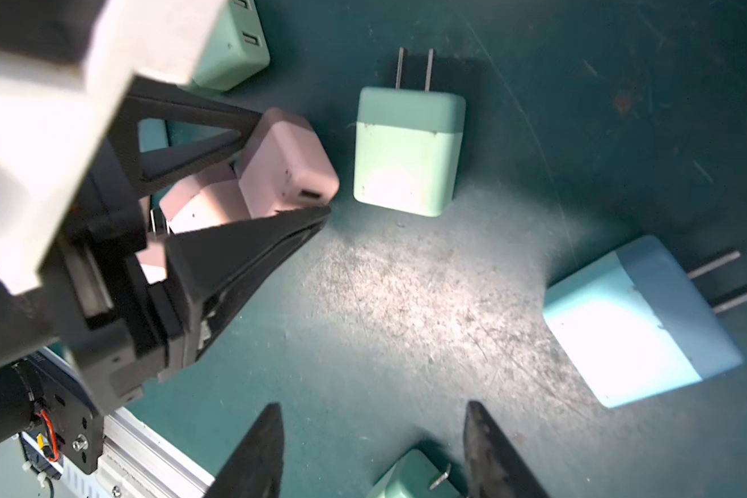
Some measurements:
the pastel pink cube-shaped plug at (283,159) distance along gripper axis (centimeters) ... 10
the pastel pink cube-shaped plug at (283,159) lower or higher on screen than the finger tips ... higher
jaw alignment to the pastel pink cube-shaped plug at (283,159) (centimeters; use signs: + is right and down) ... -4, -3
